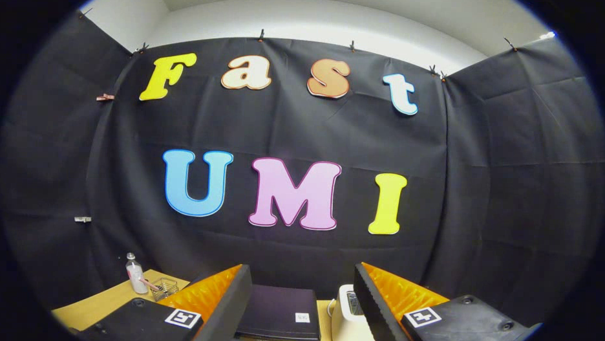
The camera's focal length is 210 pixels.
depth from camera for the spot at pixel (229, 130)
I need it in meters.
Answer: roughly 0.885 m
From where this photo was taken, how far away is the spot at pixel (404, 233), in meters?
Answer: roughly 0.872 m
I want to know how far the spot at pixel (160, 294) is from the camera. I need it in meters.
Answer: roughly 0.532 m
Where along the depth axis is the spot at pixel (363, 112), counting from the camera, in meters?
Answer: roughly 0.941 m
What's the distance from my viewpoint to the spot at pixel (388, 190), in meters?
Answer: roughly 0.889 m
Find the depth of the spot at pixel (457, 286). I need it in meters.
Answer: roughly 0.682 m
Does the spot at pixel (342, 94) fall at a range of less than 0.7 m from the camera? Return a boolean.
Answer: false
